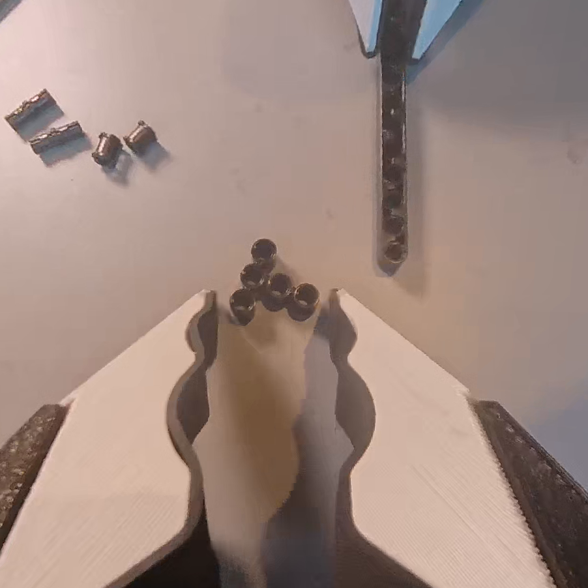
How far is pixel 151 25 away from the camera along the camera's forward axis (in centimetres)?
18.3

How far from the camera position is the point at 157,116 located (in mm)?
173

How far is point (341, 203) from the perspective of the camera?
166 millimetres

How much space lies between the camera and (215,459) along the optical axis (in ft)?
0.470

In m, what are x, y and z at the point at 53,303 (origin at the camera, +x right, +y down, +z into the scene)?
(-0.072, 0.004, 0.155)

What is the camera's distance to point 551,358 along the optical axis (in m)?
0.153

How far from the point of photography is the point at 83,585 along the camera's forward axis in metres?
0.061

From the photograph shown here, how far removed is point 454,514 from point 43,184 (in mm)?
152

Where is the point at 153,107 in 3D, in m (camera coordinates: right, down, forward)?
(-0.045, -0.058, 0.174)

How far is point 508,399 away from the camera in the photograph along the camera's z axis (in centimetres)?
14.9

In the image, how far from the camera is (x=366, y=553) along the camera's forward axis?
67mm

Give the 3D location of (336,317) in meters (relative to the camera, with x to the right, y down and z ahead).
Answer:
(0.011, 0.007, 0.133)

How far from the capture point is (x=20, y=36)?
181mm
